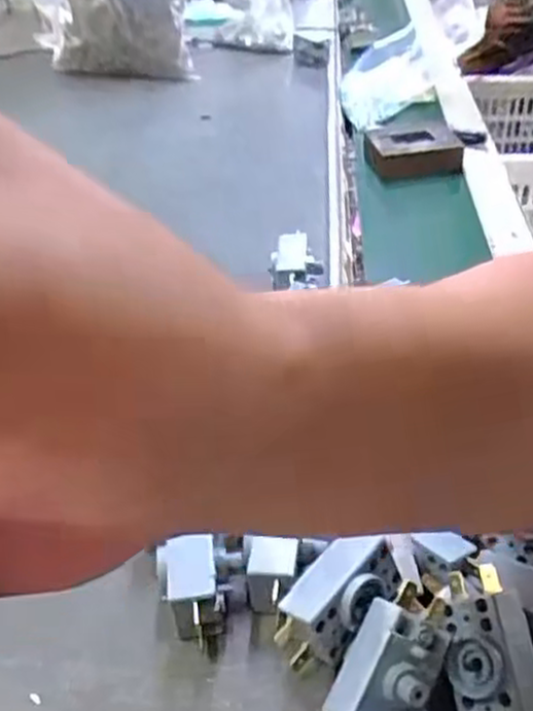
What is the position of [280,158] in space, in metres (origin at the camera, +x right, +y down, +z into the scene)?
(0.013, -0.170, 0.661)

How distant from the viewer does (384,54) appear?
0.83 meters

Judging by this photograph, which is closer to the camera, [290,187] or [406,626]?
[406,626]

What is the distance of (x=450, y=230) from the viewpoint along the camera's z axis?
2.350ft

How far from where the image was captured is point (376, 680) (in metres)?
0.26

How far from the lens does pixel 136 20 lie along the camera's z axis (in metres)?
0.80

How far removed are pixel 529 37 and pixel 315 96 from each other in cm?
67.5

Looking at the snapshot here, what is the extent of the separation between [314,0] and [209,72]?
429 millimetres

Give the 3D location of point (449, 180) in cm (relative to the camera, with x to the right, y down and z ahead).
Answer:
(16.8, -16.0, 69.5)

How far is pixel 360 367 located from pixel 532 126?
1.34 meters

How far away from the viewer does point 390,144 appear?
2.306 ft

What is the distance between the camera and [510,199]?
105.9 centimetres

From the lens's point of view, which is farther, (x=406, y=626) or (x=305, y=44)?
(x=305, y=44)

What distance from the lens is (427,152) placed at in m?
0.69

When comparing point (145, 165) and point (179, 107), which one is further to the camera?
point (179, 107)

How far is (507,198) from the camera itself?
3.472 feet

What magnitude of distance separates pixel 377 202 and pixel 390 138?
6.9 cm

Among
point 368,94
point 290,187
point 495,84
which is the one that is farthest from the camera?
point 495,84

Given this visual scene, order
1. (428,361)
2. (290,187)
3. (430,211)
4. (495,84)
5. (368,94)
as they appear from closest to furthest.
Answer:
(428,361), (290,187), (430,211), (368,94), (495,84)

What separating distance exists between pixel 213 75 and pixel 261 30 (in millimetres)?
115

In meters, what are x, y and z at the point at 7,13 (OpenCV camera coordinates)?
(-0.367, -0.484, 1.105)

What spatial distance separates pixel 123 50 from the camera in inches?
31.81

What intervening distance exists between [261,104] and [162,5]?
0.16 meters
